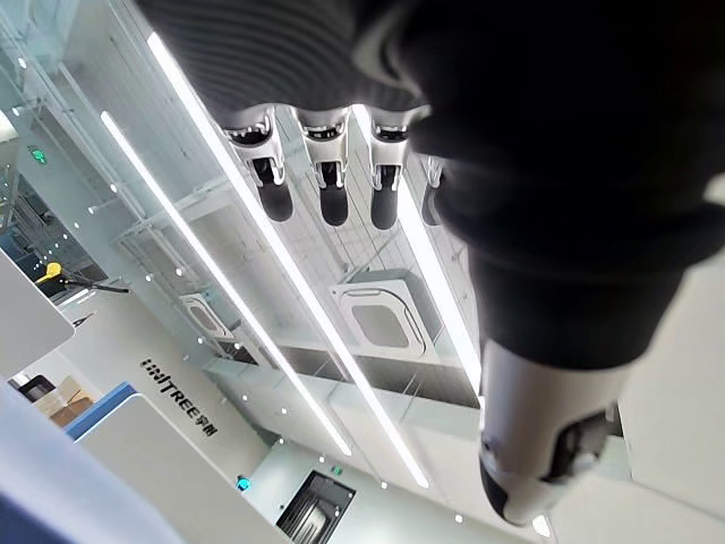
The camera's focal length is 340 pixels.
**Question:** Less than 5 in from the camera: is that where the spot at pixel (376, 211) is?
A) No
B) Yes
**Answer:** A) No

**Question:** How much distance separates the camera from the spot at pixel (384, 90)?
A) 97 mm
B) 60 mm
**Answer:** B) 60 mm

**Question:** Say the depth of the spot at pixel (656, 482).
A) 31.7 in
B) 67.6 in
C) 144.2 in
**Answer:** B) 67.6 in

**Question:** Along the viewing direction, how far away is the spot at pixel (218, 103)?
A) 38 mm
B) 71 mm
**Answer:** B) 71 mm

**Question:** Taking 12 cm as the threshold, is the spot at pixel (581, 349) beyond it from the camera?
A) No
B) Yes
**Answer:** A) No

